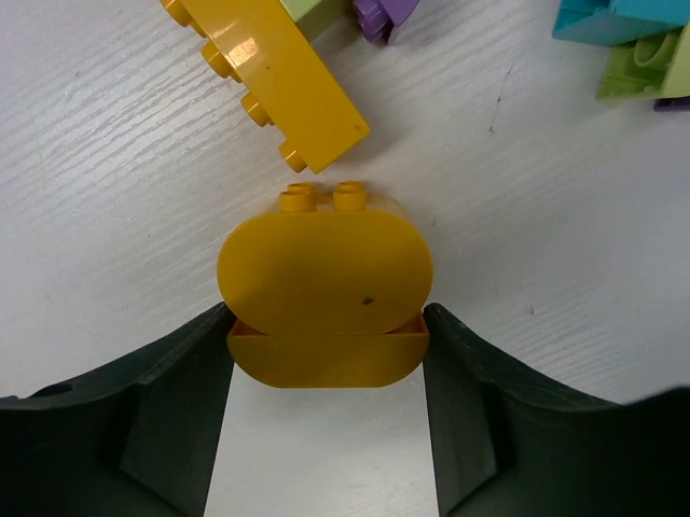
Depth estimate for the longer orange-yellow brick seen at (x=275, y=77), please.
10.4 centimeters.

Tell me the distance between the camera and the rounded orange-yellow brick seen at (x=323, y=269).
11.6 centimeters.

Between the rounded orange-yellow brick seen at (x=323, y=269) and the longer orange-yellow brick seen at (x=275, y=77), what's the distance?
5.1 centimeters.

